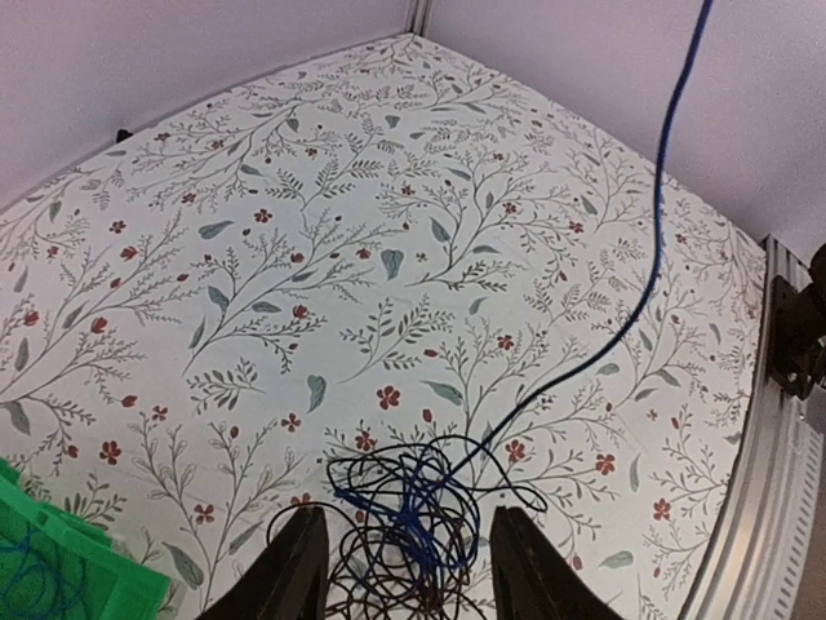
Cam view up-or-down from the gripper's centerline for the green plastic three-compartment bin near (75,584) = Down.
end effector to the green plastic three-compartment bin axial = 24 millimeters.
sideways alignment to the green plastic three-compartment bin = Left by 206 millimeters.
